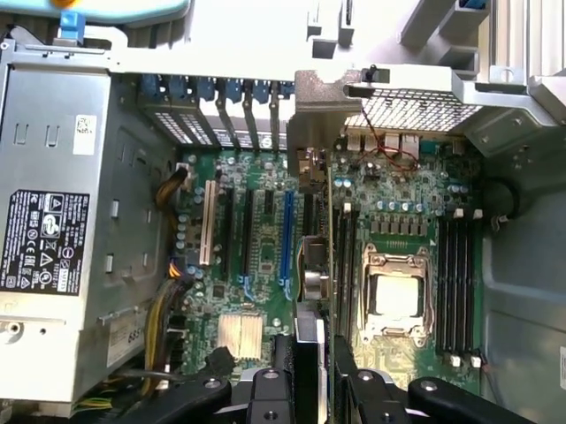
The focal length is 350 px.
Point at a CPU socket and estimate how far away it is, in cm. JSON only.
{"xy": [395, 299], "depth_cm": 35.3}
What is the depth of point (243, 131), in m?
0.316
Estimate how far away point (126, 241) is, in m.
0.266
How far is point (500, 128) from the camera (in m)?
0.278
